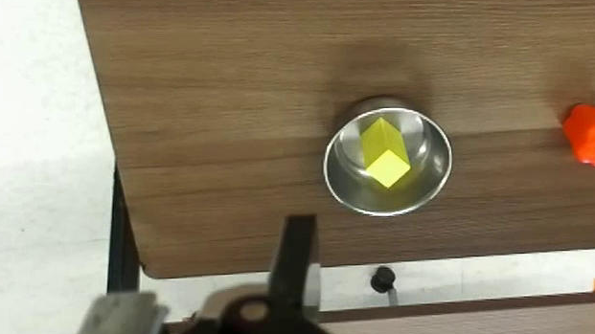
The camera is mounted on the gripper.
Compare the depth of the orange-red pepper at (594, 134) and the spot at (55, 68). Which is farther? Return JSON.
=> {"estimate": "spot at (55, 68)"}
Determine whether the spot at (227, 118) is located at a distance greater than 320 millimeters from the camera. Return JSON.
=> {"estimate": true}
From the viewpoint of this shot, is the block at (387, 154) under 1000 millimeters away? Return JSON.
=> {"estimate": true}
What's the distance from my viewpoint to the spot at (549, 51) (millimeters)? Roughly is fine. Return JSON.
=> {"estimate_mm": 629}
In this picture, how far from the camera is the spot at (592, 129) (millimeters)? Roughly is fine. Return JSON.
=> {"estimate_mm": 620}
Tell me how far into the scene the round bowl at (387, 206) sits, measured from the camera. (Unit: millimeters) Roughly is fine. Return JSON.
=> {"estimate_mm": 704}
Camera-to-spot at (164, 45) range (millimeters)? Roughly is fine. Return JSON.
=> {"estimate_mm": 637}
